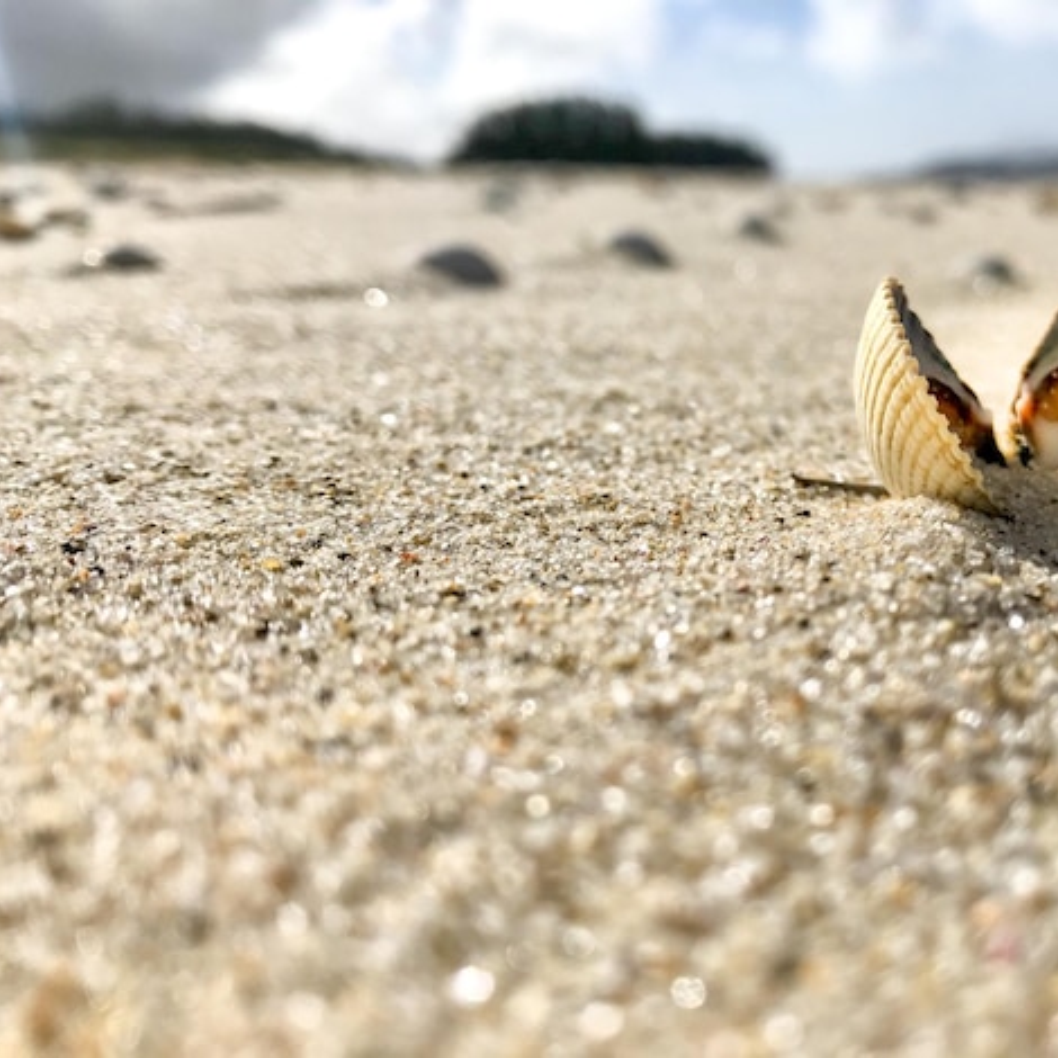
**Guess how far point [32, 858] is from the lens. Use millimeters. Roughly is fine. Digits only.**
317

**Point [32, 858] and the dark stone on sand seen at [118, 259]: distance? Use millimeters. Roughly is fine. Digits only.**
499

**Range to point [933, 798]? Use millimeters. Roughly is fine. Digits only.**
329

